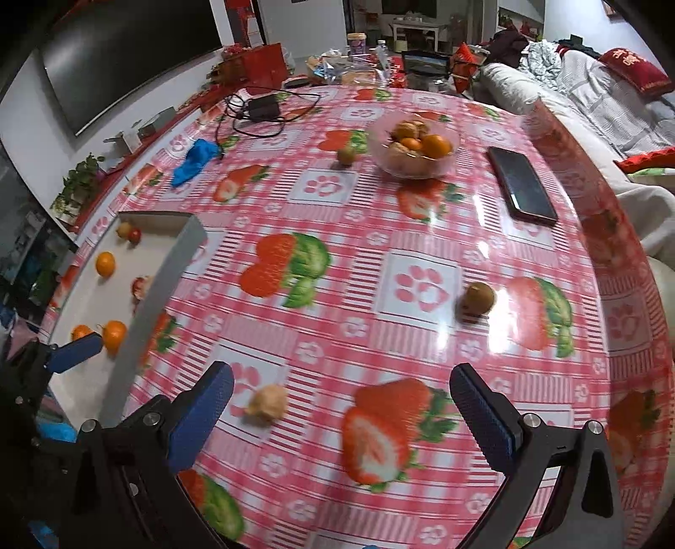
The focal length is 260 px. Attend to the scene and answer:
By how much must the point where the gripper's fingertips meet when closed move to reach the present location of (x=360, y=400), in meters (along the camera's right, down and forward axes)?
(0.013, 0.043, 0.044)

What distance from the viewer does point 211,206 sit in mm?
305

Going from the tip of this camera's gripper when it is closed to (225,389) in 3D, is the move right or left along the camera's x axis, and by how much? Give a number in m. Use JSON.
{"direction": "left", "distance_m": 0.051}

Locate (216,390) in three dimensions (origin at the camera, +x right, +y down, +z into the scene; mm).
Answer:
(-50, 41, 91)

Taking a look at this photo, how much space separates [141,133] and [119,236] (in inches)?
72.77

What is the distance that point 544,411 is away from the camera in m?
0.147

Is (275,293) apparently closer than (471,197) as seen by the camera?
Yes

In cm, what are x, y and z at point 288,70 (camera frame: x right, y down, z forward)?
(-59.6, -252.6, 218.7)

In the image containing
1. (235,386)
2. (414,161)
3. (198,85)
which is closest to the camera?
(235,386)

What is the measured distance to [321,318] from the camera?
0.690 feet

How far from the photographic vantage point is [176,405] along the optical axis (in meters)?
0.071

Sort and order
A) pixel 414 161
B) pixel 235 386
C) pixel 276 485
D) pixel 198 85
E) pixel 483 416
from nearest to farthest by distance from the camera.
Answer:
pixel 483 416 < pixel 276 485 < pixel 235 386 < pixel 414 161 < pixel 198 85

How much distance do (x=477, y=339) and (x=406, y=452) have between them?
0.342 ft

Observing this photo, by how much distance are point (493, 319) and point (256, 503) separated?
0.241 metres

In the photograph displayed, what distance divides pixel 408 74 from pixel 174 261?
2.939ft

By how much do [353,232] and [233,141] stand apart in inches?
13.50

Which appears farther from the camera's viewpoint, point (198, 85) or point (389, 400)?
point (198, 85)

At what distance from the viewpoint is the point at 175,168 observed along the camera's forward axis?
1.283 ft

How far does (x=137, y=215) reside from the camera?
11.08 inches

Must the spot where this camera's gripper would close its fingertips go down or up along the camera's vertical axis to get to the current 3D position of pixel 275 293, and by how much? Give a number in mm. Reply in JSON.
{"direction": "up", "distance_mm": 33}

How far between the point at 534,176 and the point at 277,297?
38.4 centimetres

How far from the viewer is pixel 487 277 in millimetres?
214

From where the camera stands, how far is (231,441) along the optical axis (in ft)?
0.535

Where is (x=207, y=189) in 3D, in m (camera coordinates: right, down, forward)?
(-0.195, -0.146, 0.328)

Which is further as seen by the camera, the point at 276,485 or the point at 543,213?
the point at 543,213

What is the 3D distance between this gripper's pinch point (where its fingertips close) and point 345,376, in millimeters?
62

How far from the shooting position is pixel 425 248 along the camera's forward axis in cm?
23.5
